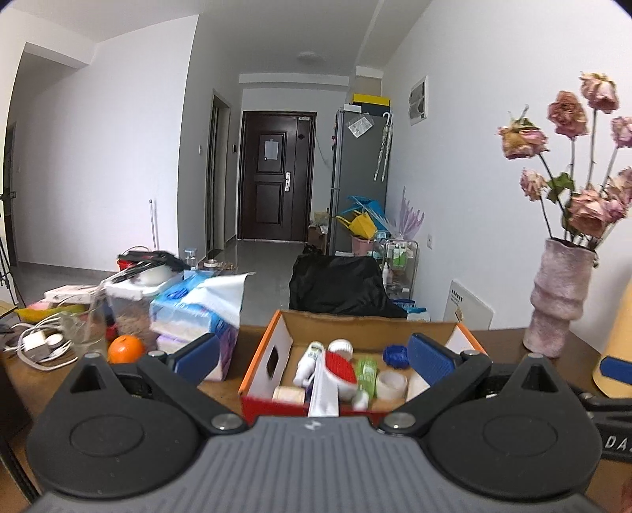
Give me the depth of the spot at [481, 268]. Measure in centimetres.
Estimated at 120.0 cm.
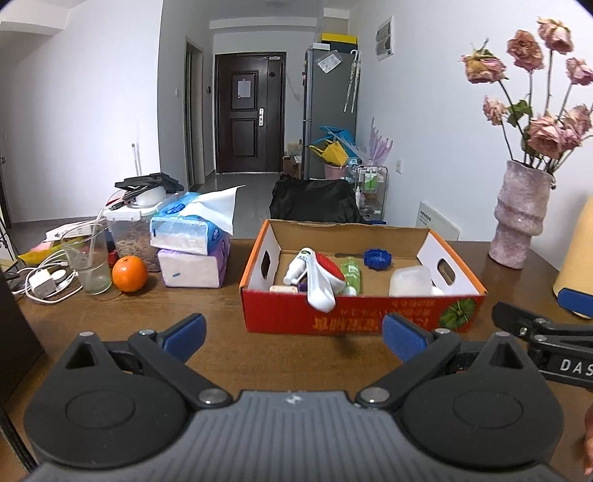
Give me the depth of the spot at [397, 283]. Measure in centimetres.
Estimated at 38.0 cm.
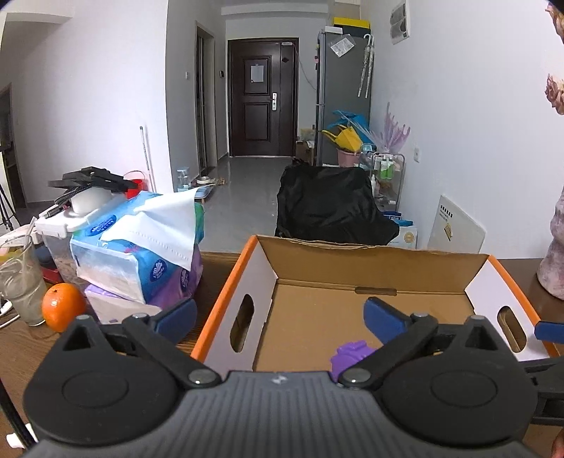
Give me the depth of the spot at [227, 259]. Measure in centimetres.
Estimated at 39.3 cm.
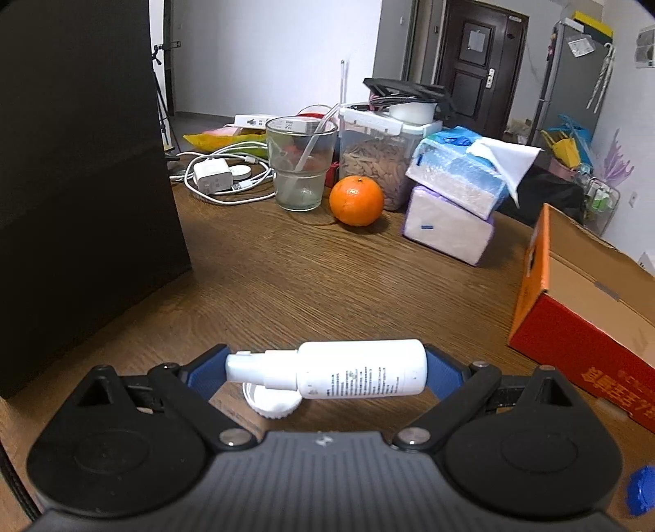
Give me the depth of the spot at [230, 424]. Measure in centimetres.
Estimated at 6.4 cm.
